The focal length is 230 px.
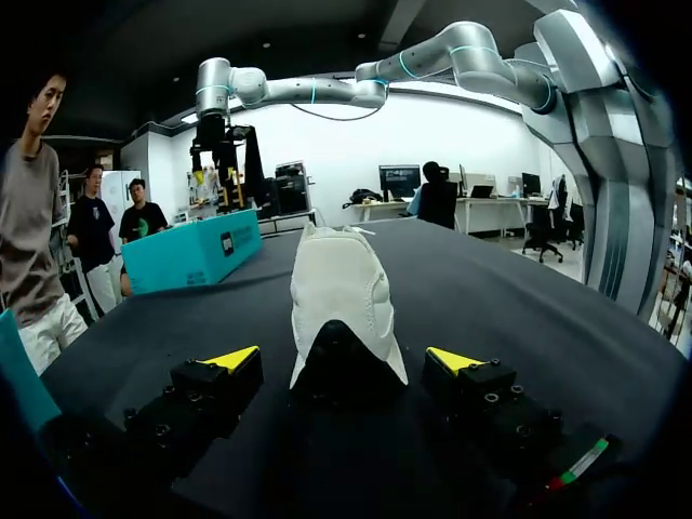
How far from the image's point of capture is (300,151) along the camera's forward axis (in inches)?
114.32

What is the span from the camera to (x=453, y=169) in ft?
10.064

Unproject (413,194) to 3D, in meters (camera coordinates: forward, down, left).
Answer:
(3.025, -1.004, -0.978)

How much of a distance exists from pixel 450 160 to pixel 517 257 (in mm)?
3359

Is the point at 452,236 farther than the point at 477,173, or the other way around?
the point at 477,173

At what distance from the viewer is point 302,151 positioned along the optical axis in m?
2.908

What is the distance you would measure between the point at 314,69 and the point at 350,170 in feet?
5.318

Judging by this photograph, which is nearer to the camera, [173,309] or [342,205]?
[173,309]

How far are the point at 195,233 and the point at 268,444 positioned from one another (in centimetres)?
40.6

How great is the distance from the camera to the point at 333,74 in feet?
7.500

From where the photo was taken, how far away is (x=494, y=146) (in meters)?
2.949

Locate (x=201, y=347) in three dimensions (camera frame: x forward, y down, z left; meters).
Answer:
(0.222, 0.099, 0.171)

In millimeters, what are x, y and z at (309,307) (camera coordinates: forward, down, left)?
(129, 24, 20)

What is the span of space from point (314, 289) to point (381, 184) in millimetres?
3149

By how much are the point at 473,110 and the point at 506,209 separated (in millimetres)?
1838

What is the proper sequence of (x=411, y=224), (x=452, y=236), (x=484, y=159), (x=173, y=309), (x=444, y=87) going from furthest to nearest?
1. (x=484, y=159)
2. (x=444, y=87)
3. (x=411, y=224)
4. (x=452, y=236)
5. (x=173, y=309)

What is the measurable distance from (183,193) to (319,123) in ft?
7.966

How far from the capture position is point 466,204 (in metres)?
2.865

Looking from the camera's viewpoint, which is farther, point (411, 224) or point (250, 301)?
point (411, 224)

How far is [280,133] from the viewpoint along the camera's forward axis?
9.193ft

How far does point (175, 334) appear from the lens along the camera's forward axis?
0.247 metres

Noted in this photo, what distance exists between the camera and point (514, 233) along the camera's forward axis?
3385 mm

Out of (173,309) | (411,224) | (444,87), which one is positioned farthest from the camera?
(444,87)
